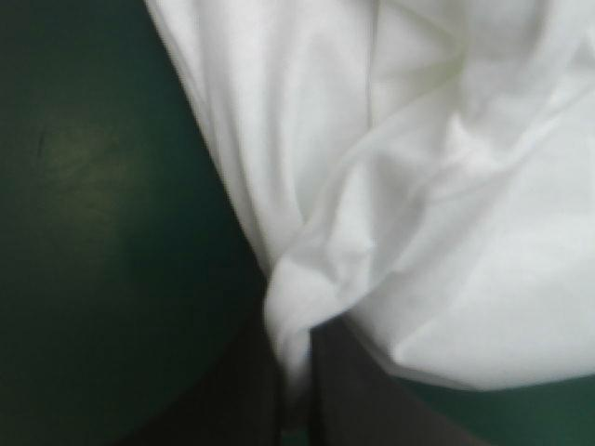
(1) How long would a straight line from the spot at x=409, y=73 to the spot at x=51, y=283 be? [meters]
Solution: My estimate is 0.099 meters.
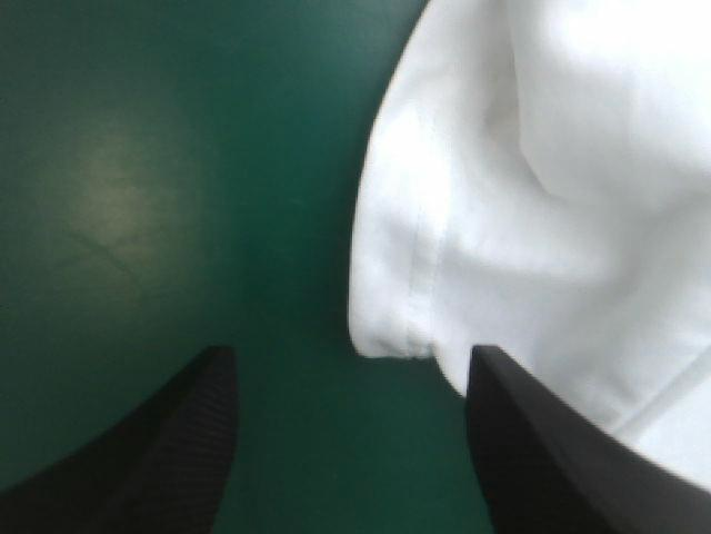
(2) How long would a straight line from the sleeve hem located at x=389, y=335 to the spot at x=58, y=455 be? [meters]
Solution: My estimate is 0.109 meters.
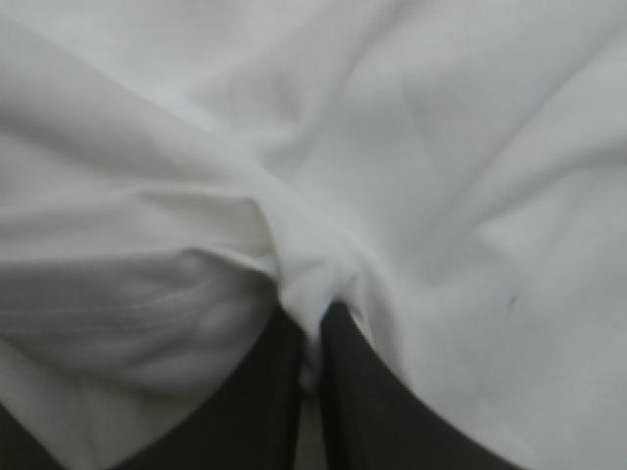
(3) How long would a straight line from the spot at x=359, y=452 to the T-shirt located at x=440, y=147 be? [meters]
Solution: My estimate is 0.087 meters.
